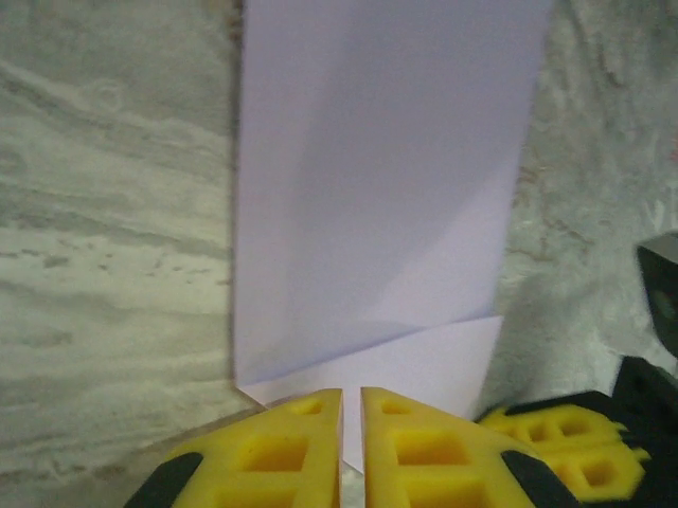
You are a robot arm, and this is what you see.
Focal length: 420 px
[request] What's the extra depth of the part-folded paper at <370, 191> beyond point <145, 277>? Round it.
[reply] By about 3 cm.
[request] Checking: how far is point <262, 238> from my camera right now? Round it.
[reply] About 8 cm.
[request] I want to know how far the bench at <106, 264> is from the camera. Round it.
[reply] It's roughly 7 cm from the lens.
[request] Tell me the distance from the camera to point <385, 463>. Round it.
[reply] Somewhere near 6 cm.
[request] Give me the depth of point <127, 178>. Round it.
[reply] Close to 7 cm.
